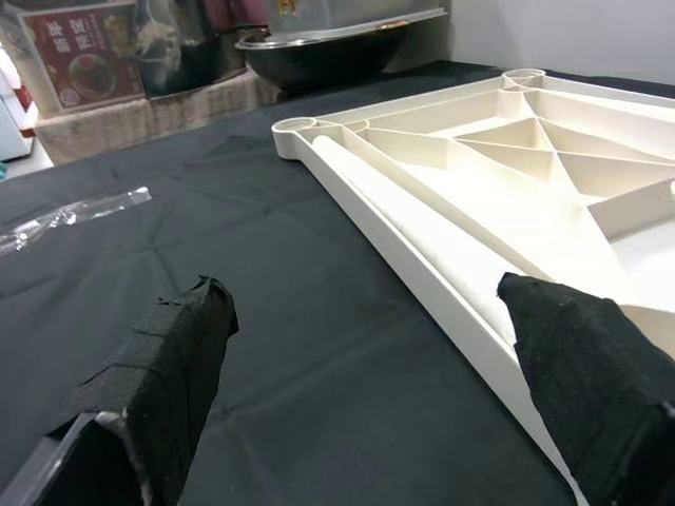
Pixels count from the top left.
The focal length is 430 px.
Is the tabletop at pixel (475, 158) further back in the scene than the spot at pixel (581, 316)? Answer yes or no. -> yes
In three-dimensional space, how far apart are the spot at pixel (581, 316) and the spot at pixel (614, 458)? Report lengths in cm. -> about 2.2 cm
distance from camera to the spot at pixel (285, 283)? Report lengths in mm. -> about 292 mm
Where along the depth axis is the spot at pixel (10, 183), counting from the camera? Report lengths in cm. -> about 55.5 cm
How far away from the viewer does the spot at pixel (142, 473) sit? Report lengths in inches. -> about 2.5 in
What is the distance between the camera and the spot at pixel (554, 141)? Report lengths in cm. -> about 38.5 cm
